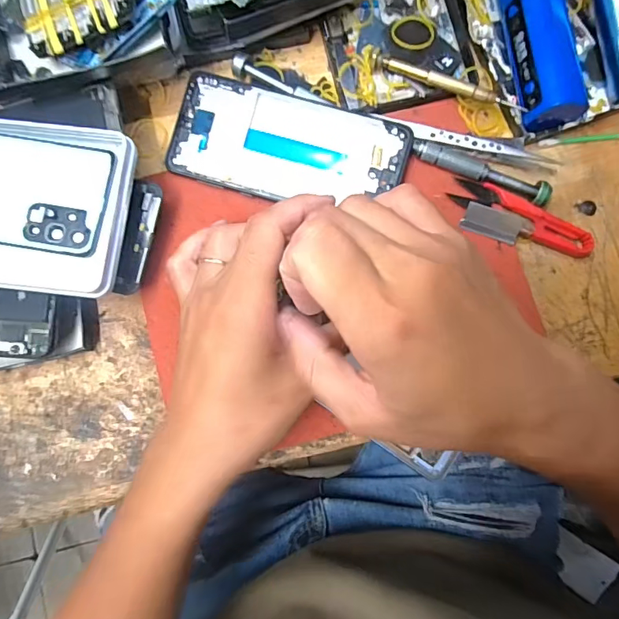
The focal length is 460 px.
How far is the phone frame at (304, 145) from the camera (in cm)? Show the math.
Edges: (176, 122), (402, 181)
Real size parallel to the image plane ≈ 16.0 cm
Size in pixels = √((402 − 176)² + (181 − 122)²) = 234 px
Depth = focal length × real size ÷ size in pixels = 460 × 16.0 ÷ 234 = 31.5 cm
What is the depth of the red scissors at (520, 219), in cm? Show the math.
Edges: (447, 194), (594, 247)
Real size parallel to the image plane ≈ 10.7 cm
Size in pixels = √((594 − 447)² + (247 − 194)²) = 156 px
Depth = focal length × real size ÷ size in pixels = 460 × 10.7 ÷ 156 = 31.6 cm
